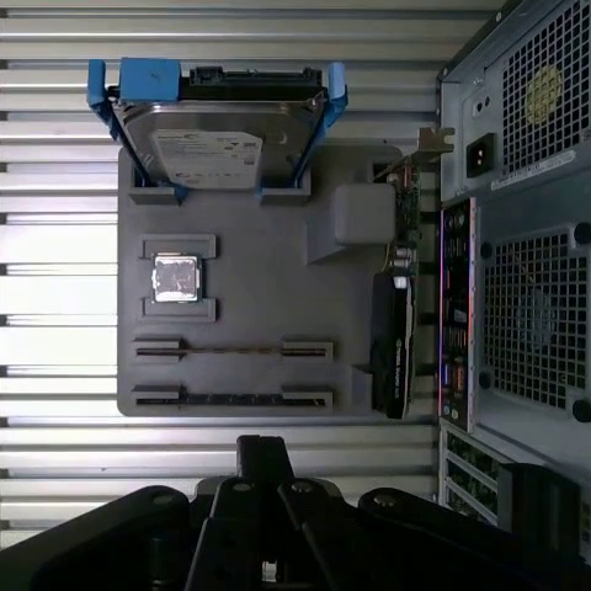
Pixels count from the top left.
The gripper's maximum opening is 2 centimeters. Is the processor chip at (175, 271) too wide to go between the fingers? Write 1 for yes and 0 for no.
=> 1
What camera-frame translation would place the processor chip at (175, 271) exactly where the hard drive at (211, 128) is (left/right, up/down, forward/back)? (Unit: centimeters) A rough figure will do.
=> 3 centimeters right, then 7 centimeters up, then 11 centimeters back.
